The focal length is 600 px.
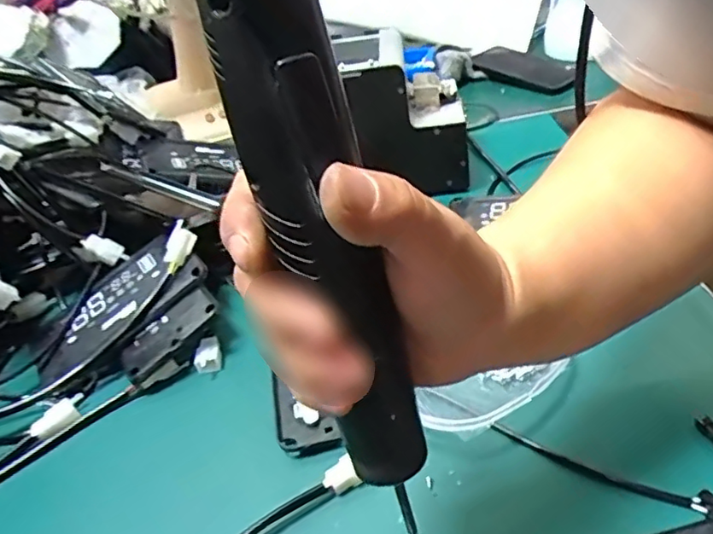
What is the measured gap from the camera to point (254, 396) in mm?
483

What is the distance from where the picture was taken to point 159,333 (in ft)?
1.60

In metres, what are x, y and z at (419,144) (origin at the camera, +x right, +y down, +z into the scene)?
(0.065, -0.124, 0.603)

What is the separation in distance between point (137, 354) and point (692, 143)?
1.356 feet

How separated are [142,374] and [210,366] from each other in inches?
1.96

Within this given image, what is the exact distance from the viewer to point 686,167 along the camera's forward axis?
277mm

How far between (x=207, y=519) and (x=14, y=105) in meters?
0.48

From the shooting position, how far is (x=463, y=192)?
2.096ft

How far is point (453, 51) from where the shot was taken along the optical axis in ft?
2.89

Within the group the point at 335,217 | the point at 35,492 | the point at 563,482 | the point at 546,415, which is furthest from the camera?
the point at 35,492

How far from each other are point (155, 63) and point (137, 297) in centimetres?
65.2

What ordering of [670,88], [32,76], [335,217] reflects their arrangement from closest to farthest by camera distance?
1. [335,217]
2. [670,88]
3. [32,76]

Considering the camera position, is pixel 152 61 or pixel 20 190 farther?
pixel 152 61

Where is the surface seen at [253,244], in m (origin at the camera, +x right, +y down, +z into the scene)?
(-0.034, -0.008, 0.201)

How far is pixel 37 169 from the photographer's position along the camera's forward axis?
0.57 m

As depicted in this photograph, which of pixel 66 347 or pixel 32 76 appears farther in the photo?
pixel 32 76

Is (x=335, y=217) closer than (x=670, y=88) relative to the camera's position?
Yes

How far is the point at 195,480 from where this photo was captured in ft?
1.50

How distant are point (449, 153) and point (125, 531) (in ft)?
1.43

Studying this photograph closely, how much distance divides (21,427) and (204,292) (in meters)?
0.17

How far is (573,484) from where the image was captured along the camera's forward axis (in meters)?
0.35

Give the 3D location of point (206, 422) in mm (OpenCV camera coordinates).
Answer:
(-115, 121, 471)

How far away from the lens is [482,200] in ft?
1.94
